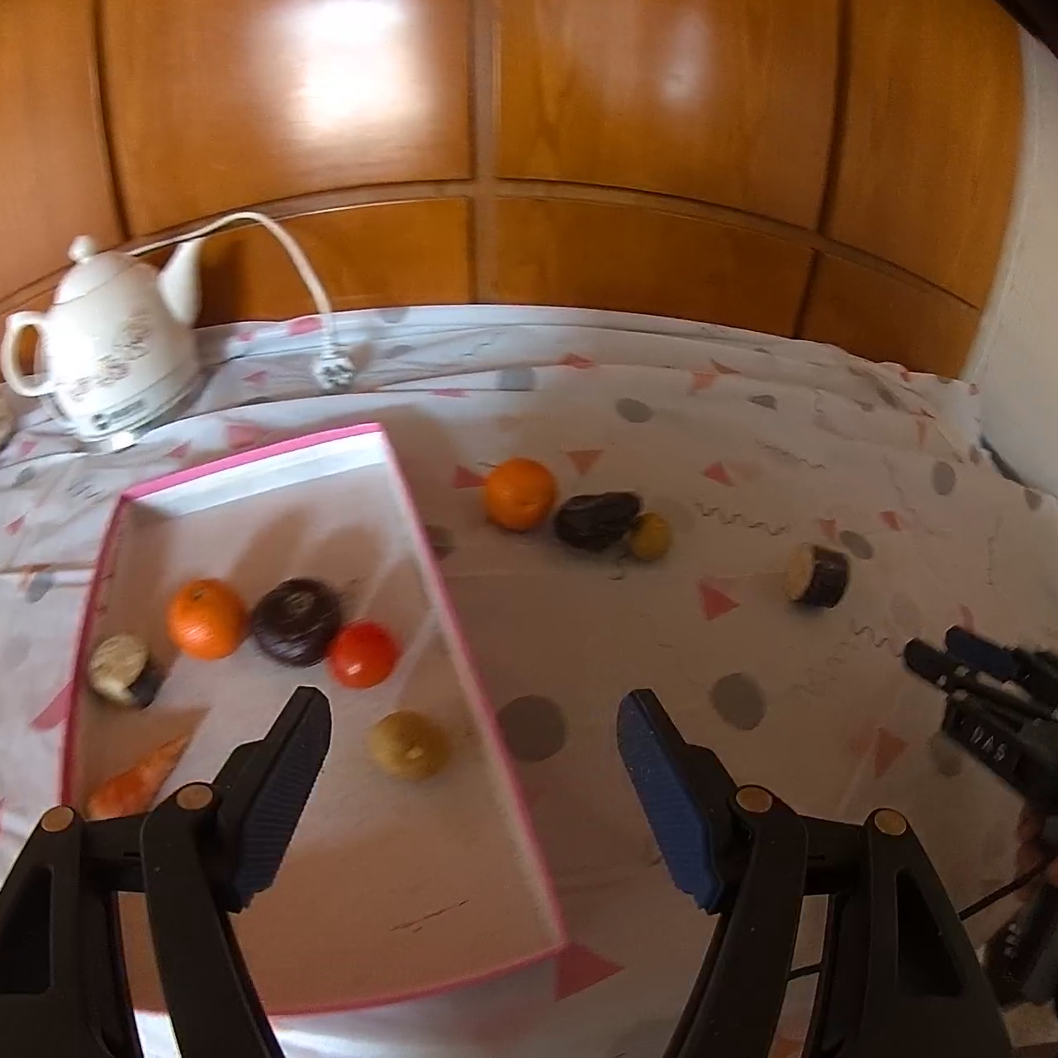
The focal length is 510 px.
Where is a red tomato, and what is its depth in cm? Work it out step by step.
Location: (363, 654)
Endpoints: (343, 685), (383, 627)
Size in the image = √((383 − 343)² + (685 − 627)²) = 70 px
Actual size ≈ 3.0 cm
Depth = focal length × actual size ÷ size in the image = 510 × 3.0 ÷ 70 = 21.9 cm
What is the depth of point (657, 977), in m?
0.13
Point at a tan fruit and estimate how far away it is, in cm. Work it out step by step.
Location: (409, 745)
Endpoints: (380, 719), (438, 771)
Size in the image = √((438 − 380)² + (771 − 719)²) = 78 px
Actual size ≈ 2.9 cm
Depth = focal length × actual size ÷ size in the image = 510 × 2.9 ÷ 78 = 19.0 cm
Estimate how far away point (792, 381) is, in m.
0.44
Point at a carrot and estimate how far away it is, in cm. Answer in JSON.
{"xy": [135, 782], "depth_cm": 16.7}
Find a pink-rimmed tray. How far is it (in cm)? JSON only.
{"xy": [367, 851], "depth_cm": 16.9}
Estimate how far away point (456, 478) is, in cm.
32.3
